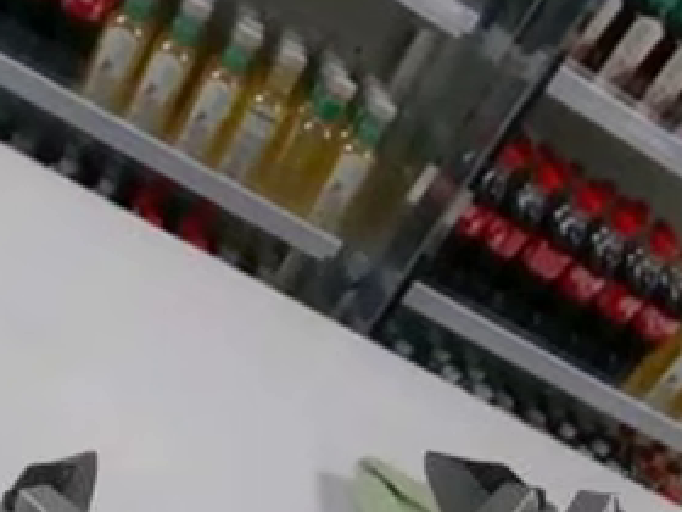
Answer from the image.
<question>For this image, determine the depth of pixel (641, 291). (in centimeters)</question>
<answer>127.6 cm.</answer>
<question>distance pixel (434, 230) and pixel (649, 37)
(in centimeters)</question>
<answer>Best guess: 40.7 cm.</answer>
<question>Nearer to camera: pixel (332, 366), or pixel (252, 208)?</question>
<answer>Pixel (332, 366) is closer to the camera.</answer>
